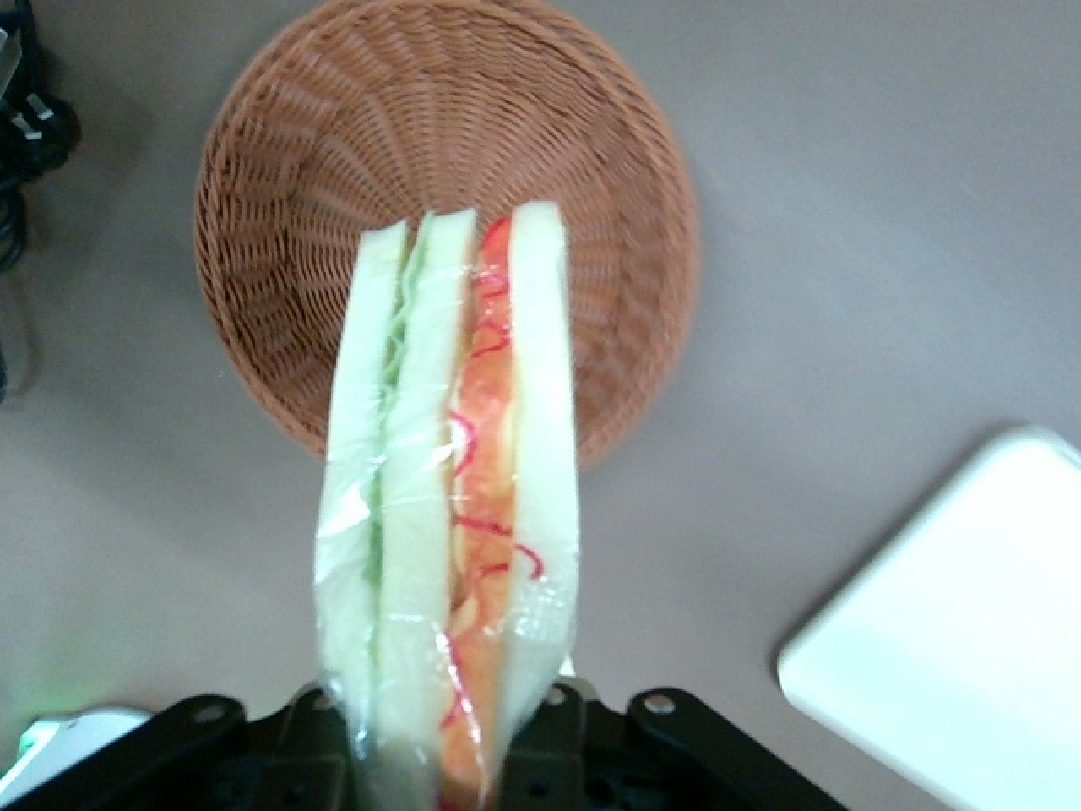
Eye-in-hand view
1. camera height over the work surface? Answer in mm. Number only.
433
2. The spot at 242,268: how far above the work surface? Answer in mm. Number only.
34
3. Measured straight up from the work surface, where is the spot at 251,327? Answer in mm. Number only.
37
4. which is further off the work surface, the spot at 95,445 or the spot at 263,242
spot at 263,242
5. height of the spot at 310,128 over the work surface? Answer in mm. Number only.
19
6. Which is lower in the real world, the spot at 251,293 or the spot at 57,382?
spot at 57,382
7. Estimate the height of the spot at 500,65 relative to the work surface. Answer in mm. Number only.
22
